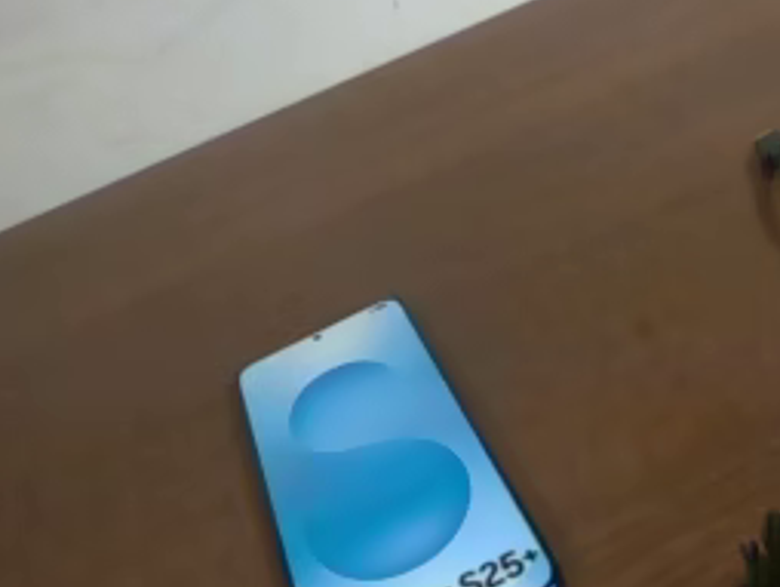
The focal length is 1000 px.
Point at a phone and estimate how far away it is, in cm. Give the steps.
Location: (419, 557)
Edges: (279, 546), (484, 447)
Apparent span = √((484 - 279)² + (546 - 447)²) = 228 px
Real span ≈ 7.3 cm
Distance from the camera = focal length × real span / apparent span = 1000 × 7.3 / 228 = 32.0 cm
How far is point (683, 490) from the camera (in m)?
0.293
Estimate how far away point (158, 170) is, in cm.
63.0
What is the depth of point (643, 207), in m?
0.414
